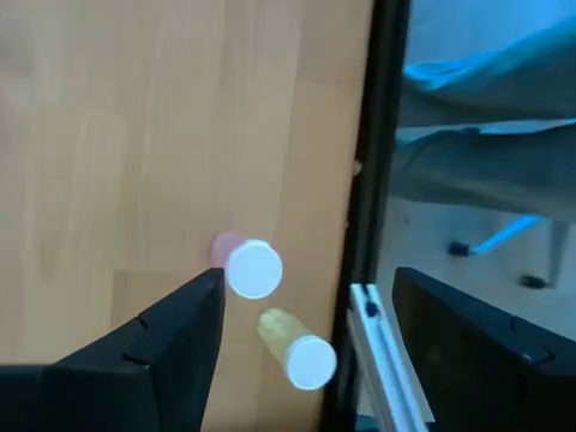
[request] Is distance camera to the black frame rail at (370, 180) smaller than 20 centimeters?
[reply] no
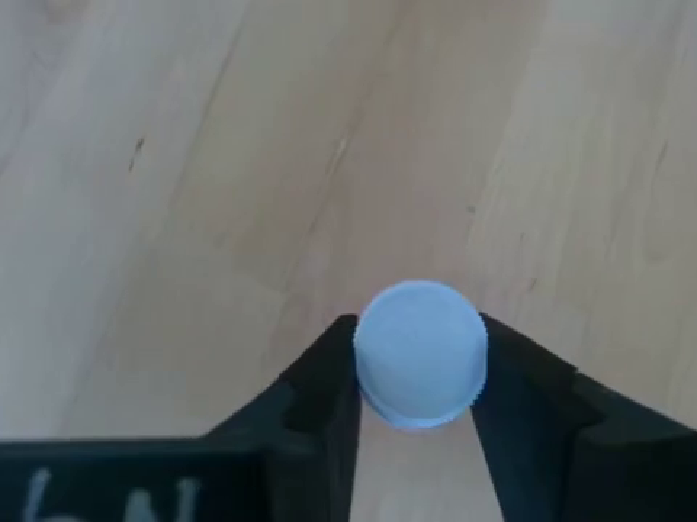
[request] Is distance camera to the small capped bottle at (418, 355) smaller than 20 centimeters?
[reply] yes
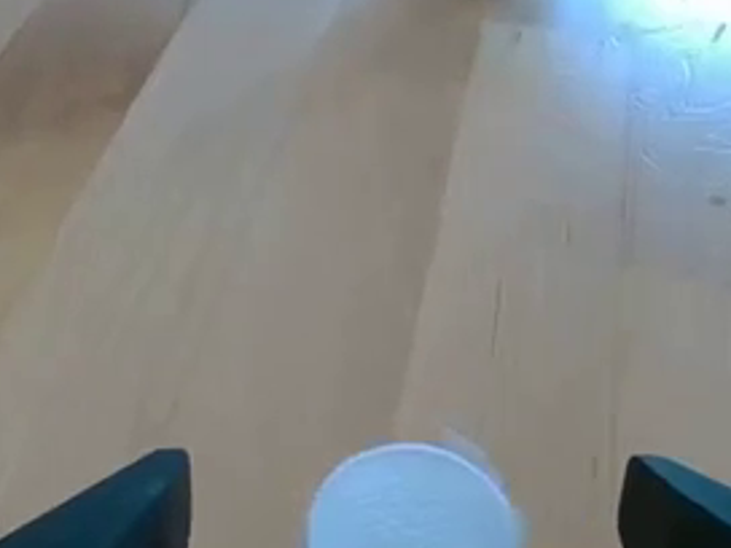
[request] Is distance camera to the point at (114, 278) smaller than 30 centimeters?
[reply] yes
